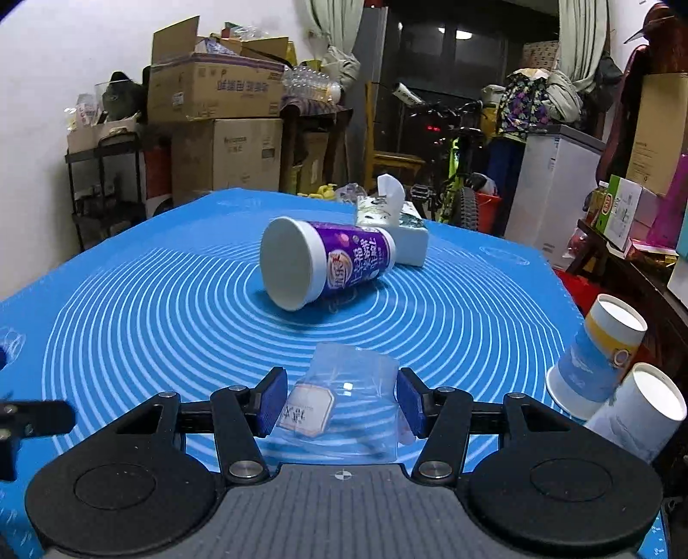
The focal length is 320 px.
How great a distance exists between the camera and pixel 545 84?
4.291ft

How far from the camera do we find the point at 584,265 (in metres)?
0.936

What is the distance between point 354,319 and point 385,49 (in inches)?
105.67

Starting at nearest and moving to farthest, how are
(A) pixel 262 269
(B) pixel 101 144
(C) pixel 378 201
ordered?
(A) pixel 262 269 < (C) pixel 378 201 < (B) pixel 101 144

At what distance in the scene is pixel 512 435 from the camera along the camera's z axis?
0.066 meters

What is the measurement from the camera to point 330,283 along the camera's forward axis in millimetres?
266

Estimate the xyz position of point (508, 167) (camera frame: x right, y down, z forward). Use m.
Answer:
(1.087, -0.893, 1.805)

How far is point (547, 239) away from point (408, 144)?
196.2 centimetres

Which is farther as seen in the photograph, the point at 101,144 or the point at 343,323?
the point at 101,144

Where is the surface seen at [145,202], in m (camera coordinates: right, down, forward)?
(-0.741, -0.367, 0.984)

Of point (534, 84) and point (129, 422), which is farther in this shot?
point (534, 84)

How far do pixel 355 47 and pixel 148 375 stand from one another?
98.05 inches

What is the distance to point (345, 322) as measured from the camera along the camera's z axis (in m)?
0.275

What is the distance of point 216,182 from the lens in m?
0.948

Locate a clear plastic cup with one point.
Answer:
(350, 406)

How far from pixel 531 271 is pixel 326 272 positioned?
353mm

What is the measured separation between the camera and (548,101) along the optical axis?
124.6cm

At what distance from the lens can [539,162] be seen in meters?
1.256
